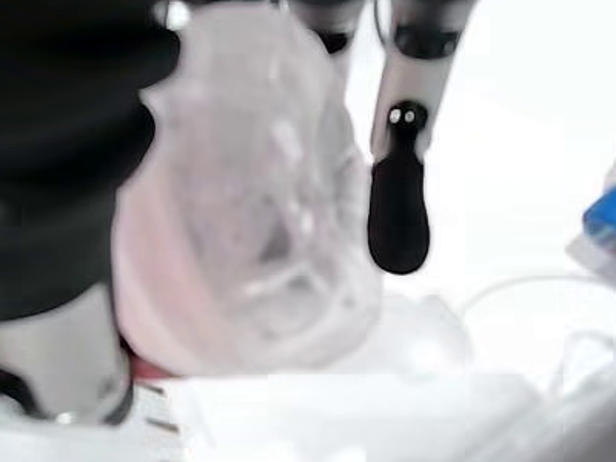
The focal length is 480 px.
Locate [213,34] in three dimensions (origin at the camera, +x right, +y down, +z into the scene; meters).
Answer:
(-0.018, -0.036, 0.092)

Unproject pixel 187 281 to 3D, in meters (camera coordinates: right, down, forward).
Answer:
(-0.023, 0.010, 0.092)

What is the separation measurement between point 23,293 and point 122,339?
0.03 m

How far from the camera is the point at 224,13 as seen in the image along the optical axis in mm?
93

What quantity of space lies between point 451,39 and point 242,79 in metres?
0.05

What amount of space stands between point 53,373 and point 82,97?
49 mm

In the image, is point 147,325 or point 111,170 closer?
point 111,170

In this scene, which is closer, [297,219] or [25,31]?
[25,31]

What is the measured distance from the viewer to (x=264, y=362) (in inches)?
4.07

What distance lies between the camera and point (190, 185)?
87 millimetres

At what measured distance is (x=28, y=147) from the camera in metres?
0.05

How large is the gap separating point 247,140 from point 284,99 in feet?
0.04

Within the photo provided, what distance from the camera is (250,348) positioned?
0.10m

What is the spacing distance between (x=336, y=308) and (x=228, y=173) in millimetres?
37

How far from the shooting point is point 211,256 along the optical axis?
0.09 meters

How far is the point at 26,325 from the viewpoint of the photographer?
0.07 meters

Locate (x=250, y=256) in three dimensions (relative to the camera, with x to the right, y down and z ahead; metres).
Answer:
(-0.011, 0.005, 0.093)

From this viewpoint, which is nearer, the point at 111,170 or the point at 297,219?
the point at 111,170

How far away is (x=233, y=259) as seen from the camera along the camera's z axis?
0.09m

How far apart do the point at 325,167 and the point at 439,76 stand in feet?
0.14

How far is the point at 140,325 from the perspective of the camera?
0.302 ft
